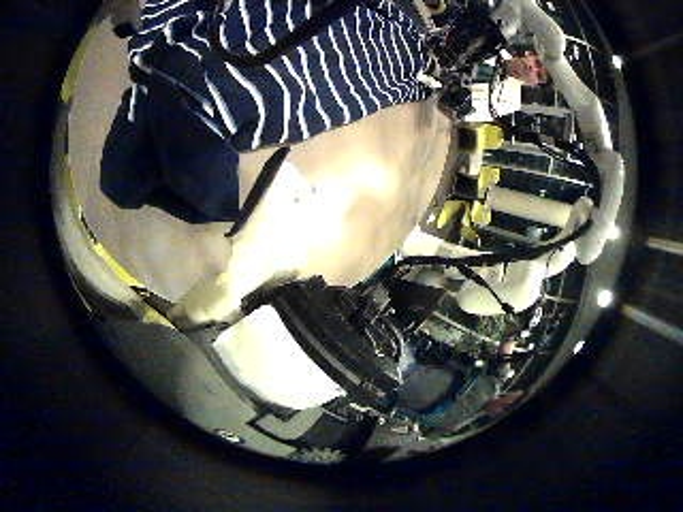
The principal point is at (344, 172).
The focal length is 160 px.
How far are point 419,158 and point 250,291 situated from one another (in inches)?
16.00

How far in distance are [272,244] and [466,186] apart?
11.672 ft

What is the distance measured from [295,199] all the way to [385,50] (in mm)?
289

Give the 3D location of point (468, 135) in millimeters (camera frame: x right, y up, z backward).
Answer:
(2181, 653, -2344)

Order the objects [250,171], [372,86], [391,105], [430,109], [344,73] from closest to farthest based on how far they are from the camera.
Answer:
[250,171]
[344,73]
[372,86]
[391,105]
[430,109]

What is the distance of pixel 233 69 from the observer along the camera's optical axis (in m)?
0.12

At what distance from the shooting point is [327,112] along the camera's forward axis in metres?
0.20

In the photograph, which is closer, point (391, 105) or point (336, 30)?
point (336, 30)

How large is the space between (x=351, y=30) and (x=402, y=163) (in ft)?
0.83

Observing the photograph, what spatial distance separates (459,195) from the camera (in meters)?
2.56

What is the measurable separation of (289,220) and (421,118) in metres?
0.34

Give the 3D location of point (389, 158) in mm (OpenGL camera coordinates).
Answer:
(83, 25, -288)

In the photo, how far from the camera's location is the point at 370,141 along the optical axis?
253 millimetres

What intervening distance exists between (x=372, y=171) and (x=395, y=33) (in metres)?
0.28

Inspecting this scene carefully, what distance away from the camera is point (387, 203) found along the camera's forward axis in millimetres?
305

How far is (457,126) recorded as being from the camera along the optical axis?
243.1cm

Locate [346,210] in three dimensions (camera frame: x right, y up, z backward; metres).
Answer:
(0.004, -0.058, -0.246)

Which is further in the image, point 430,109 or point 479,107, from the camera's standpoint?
point 479,107

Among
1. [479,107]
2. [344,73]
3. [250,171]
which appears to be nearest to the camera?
[250,171]

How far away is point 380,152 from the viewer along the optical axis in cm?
27.2

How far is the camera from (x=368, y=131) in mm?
247

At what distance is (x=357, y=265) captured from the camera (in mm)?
286

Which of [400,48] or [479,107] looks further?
[479,107]
